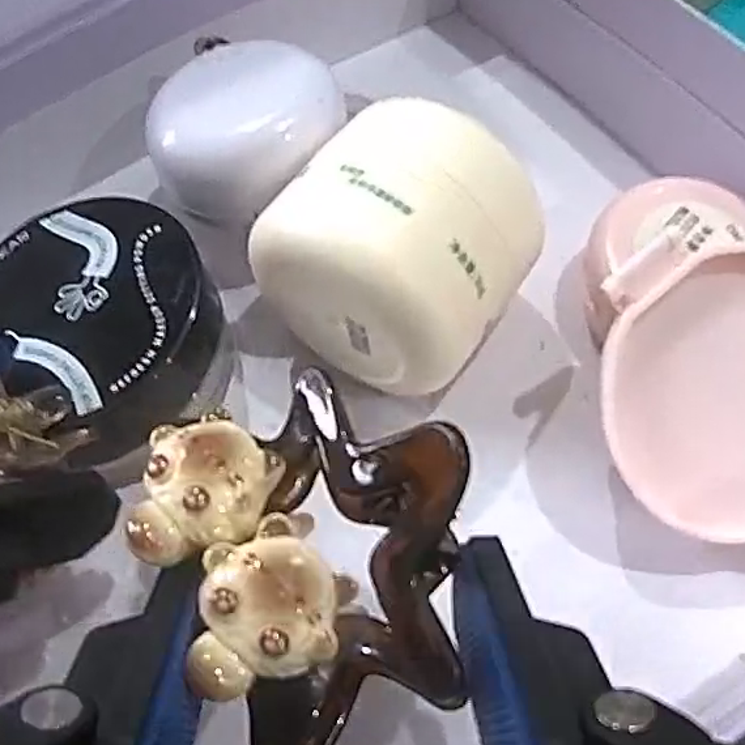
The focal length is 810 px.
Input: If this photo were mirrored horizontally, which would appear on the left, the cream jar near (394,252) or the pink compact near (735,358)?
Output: The pink compact.
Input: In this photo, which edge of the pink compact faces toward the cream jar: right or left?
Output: Left.
